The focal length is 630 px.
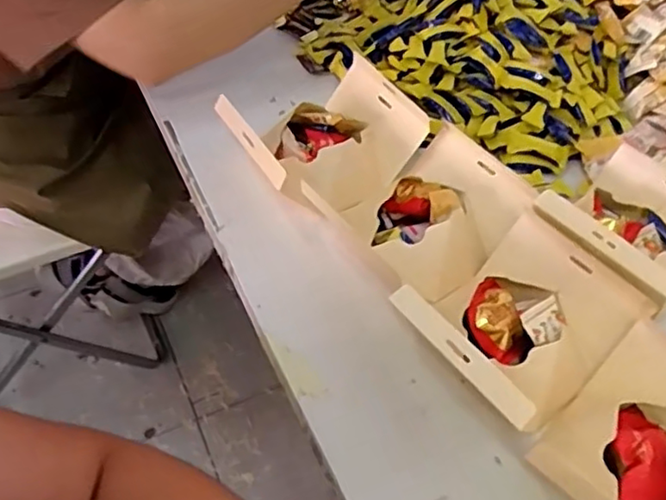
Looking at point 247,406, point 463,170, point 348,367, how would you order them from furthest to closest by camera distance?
point 247,406 → point 463,170 → point 348,367

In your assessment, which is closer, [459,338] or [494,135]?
[459,338]

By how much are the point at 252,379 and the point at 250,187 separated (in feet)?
2.610

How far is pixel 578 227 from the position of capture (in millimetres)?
509

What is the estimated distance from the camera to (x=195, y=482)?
0.415 m

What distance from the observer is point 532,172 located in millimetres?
652

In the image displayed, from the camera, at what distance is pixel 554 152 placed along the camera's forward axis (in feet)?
2.179

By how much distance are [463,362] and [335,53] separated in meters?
0.445

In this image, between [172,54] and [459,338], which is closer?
[459,338]

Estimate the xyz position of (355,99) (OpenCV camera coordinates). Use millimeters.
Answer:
(23, -156, 655)

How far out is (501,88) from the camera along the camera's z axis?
686mm

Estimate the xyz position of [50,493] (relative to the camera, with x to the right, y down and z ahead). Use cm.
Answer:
(-16.6, 14.3, 36.9)

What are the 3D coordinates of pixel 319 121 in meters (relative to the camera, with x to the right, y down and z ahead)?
(-0.013, -0.126, 0.620)

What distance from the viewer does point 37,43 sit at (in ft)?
1.968

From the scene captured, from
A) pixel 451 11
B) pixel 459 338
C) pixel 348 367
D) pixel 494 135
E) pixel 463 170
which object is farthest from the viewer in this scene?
pixel 451 11

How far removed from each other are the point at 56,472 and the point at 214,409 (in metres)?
0.873

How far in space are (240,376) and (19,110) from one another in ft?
2.359

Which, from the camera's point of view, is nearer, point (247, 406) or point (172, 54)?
point (172, 54)

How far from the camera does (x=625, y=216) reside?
568 mm

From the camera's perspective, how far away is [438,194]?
554 millimetres

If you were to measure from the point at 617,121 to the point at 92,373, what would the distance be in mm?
1030

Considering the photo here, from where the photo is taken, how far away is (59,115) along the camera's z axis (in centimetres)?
84.2

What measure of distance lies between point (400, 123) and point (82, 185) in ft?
1.626
